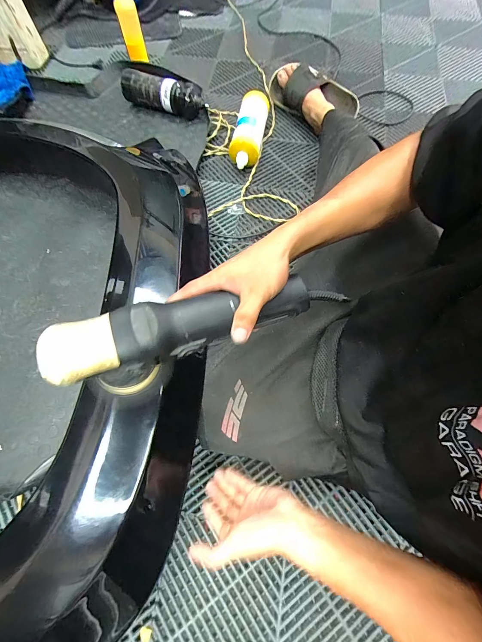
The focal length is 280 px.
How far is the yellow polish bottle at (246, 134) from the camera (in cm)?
79.6
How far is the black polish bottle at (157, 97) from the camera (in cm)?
84.9
